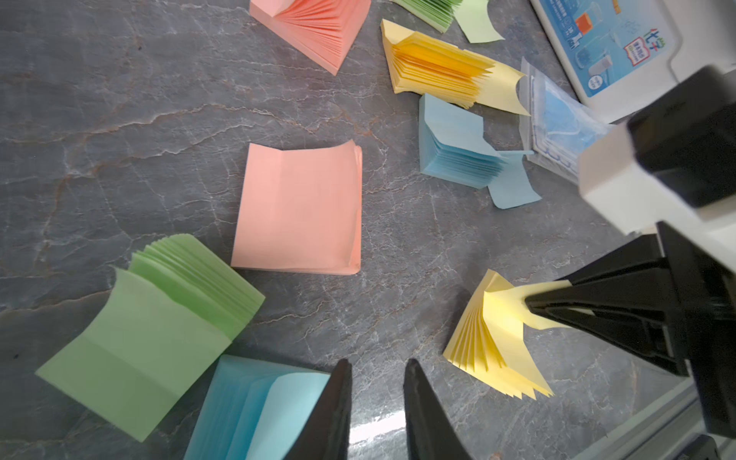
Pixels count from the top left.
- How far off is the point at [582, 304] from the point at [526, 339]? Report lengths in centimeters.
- 10.8 centimeters
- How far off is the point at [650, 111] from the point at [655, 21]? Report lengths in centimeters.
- 41.8 centimeters
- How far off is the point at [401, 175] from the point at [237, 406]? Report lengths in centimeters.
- 18.7 centimeters
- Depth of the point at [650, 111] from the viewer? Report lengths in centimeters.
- 9.4 centimeters
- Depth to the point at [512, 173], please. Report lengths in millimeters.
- 301 millimeters
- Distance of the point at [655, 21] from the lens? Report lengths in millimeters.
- 335 millimeters
